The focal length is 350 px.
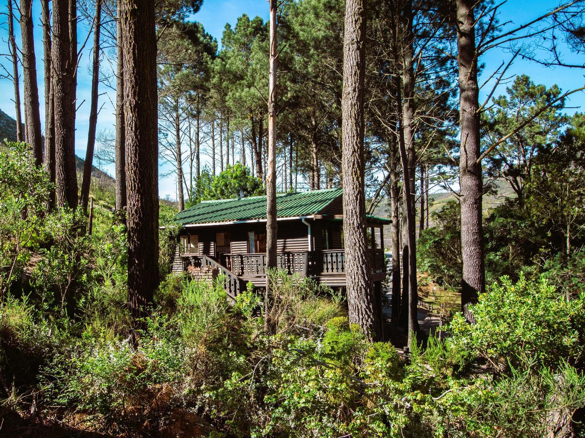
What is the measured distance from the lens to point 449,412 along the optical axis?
347 cm

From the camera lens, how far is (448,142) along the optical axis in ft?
71.8

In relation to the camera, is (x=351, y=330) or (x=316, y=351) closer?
(x=316, y=351)

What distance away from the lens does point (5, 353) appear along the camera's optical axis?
4.86 m

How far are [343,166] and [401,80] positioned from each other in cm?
815

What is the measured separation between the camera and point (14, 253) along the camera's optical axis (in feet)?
20.7

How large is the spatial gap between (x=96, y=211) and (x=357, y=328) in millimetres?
18815

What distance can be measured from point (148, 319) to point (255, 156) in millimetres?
20661

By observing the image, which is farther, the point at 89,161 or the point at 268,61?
the point at 268,61

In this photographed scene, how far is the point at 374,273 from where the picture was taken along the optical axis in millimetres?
13234

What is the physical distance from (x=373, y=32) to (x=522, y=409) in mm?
11874

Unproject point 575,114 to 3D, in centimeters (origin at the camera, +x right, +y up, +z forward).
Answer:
(1531, 567, 1911)

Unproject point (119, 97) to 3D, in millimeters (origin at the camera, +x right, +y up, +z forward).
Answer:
(-6448, 4532, 13133)

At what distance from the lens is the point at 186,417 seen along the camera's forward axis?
4.22 meters

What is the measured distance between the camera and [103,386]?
13.3 ft

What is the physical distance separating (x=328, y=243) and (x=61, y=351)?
489 inches

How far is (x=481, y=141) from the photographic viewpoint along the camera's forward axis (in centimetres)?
2258

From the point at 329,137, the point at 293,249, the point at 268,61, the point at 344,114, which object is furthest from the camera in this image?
the point at 329,137

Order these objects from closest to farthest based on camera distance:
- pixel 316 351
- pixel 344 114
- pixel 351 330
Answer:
1. pixel 316 351
2. pixel 351 330
3. pixel 344 114

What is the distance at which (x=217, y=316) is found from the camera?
484cm

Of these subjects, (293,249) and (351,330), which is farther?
(293,249)

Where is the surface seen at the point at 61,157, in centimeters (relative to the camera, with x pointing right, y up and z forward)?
(-625, 168, 955)

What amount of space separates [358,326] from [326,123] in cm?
1790
